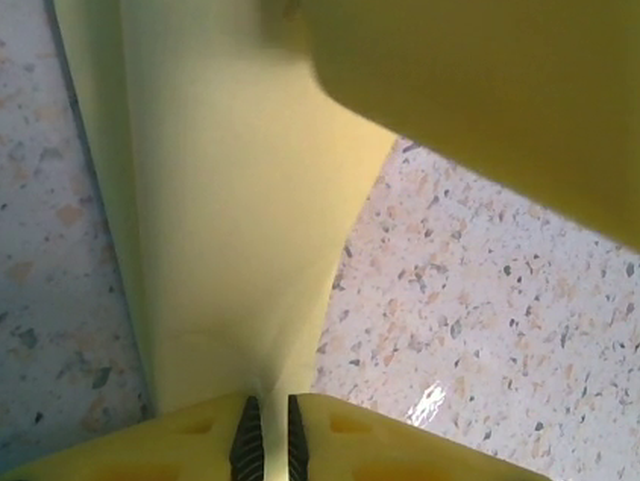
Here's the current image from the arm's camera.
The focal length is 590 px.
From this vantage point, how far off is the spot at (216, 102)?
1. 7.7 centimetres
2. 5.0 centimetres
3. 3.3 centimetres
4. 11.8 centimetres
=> 1
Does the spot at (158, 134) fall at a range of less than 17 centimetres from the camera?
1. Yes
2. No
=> 1
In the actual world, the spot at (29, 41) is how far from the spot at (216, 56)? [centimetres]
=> 2.3 centimetres
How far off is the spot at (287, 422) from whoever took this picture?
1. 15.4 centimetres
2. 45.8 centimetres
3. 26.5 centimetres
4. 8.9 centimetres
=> 4
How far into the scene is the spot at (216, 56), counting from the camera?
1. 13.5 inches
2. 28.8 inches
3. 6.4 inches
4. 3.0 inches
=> 4
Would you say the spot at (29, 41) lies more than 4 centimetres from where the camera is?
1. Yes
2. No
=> 1
